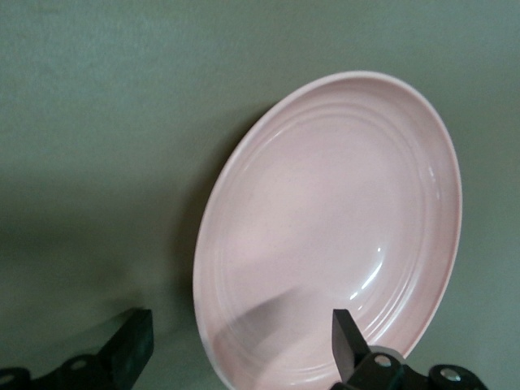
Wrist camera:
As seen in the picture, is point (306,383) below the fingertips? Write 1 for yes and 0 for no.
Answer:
1.
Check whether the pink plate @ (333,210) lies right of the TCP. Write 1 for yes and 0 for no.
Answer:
1
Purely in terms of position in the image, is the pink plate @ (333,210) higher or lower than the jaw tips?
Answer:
Higher.
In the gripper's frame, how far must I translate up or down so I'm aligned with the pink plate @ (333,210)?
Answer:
Up: 52 millimeters.
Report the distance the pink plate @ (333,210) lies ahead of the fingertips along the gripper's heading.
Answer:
Approximately 33 millimeters.
